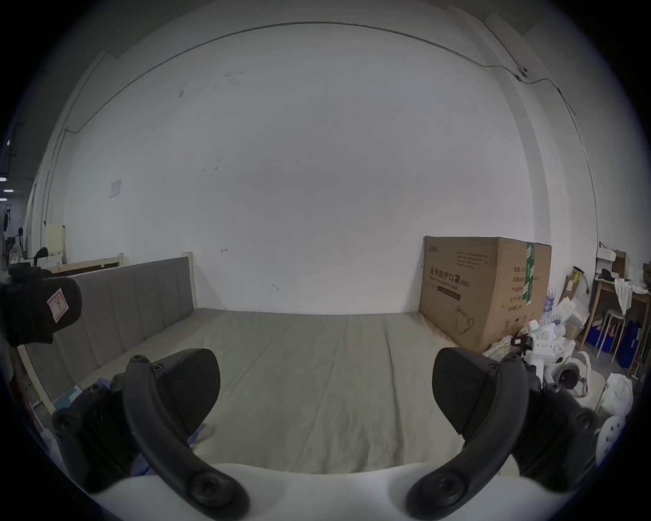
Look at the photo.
(1) the depth at the surface at [262, 148]? Round it.
Solution: ~41 inches
(2) the depth at the surface at [173, 191]? Round it.
Solution: ~41 inches
(3) the depth at the surface at [475, 321]? Round it.
Solution: ~24 inches
(4) the depth at the surface at [384, 188]? Round it.
Solution: ~42 inches
